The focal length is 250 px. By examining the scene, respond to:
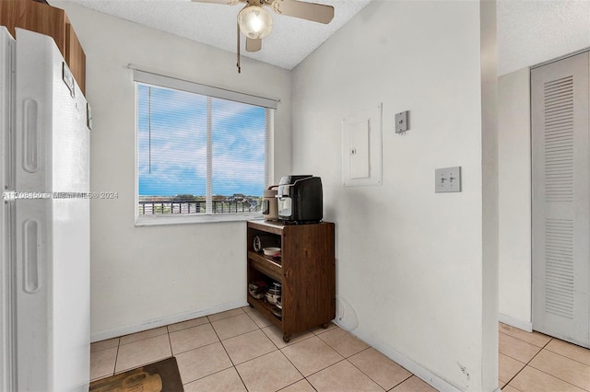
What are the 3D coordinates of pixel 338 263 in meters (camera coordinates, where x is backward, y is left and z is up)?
(-2.22, -0.38, -0.59)

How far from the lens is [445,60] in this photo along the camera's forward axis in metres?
1.46

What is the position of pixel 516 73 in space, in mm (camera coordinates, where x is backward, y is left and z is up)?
(-2342, -2044, 1135)

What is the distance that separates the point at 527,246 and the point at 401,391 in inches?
69.9

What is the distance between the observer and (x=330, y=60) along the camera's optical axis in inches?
92.5

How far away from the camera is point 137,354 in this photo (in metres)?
1.83

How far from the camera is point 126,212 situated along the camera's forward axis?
2111 millimetres

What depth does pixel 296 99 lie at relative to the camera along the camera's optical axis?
113 inches

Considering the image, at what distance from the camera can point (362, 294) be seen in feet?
6.57

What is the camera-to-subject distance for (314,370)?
1.65 meters

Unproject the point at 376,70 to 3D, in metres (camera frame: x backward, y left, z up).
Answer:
(-1.89, -0.61, 0.94)

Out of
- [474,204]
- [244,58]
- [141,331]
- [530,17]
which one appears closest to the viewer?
[474,204]

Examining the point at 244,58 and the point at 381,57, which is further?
the point at 244,58

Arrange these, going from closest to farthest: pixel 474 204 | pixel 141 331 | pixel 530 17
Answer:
pixel 474 204 < pixel 530 17 < pixel 141 331

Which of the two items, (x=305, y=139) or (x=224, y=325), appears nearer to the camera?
(x=224, y=325)

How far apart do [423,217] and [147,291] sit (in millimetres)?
2253

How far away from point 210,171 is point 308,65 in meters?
1.50

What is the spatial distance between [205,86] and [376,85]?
5.20 feet

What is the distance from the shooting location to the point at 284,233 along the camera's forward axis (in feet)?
6.44

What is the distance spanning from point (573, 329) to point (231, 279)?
2892 millimetres

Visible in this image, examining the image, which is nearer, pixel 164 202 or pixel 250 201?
pixel 164 202

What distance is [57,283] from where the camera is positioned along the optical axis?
75 centimetres

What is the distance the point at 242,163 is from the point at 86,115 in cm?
150
